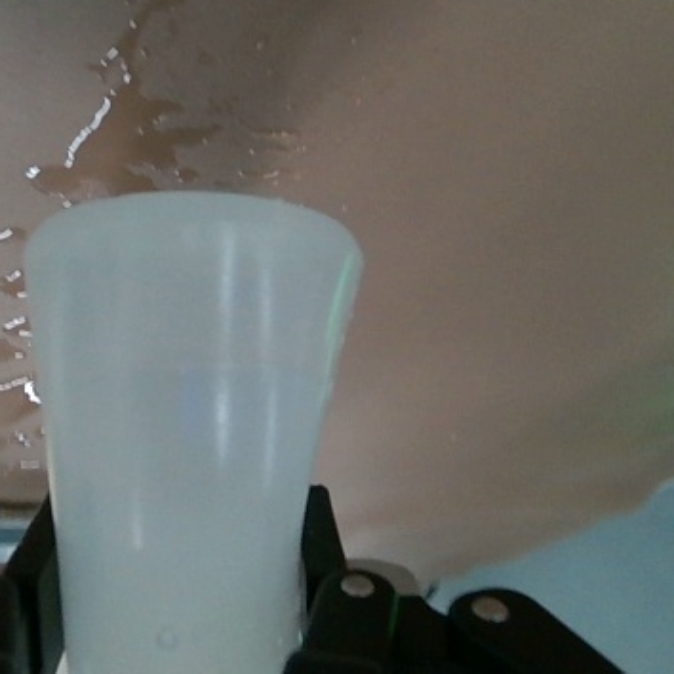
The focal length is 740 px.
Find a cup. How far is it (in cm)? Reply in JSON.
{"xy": [191, 313], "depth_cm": 11.9}
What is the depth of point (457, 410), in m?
0.562
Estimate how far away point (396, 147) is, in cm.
31.2
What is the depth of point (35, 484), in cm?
58.0
